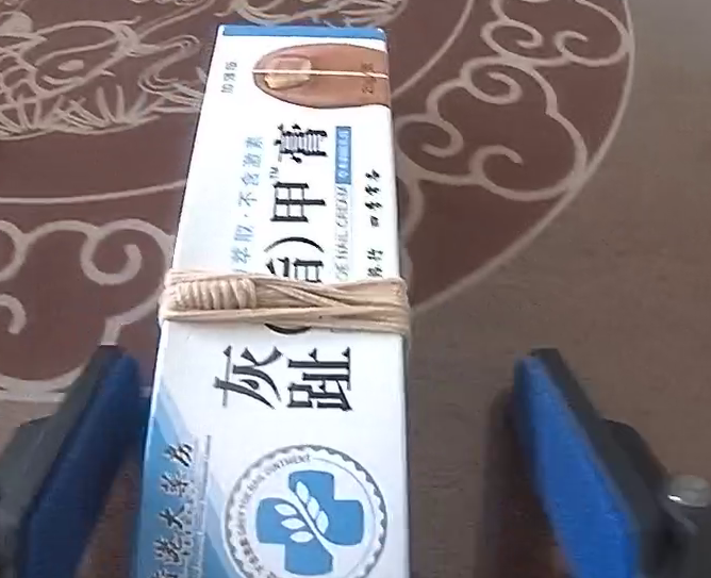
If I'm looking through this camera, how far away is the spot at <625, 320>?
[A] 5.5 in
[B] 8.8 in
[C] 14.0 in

A

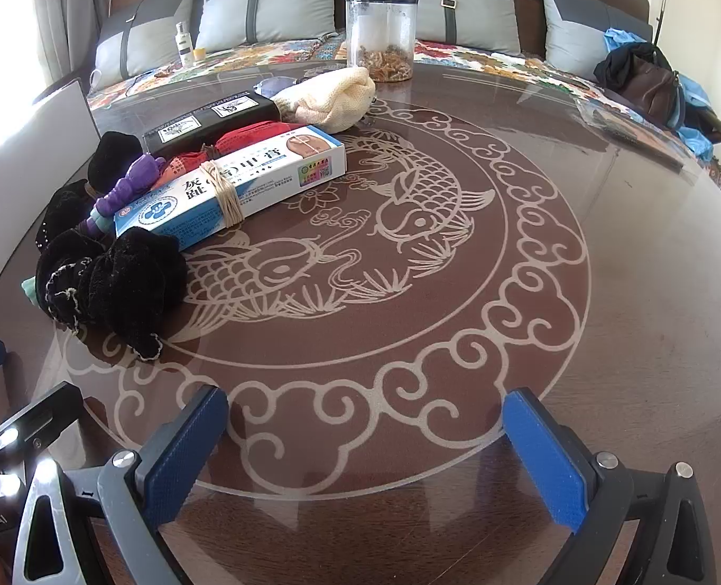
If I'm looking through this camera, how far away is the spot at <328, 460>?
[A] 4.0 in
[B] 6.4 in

A

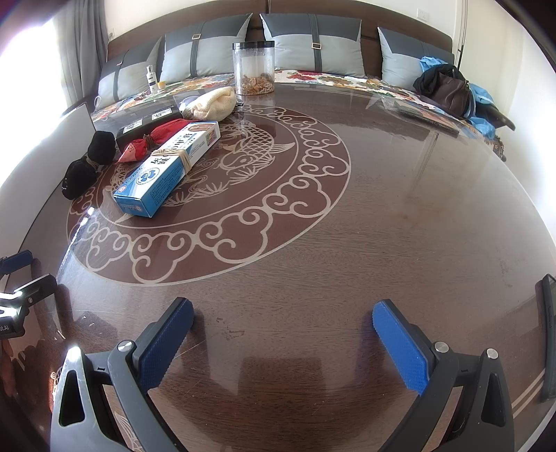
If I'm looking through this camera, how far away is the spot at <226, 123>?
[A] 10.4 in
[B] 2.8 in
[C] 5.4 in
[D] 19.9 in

A

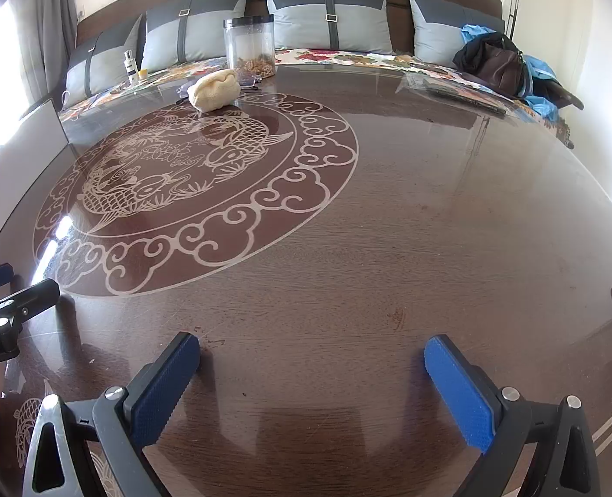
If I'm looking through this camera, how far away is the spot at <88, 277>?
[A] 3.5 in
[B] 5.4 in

B

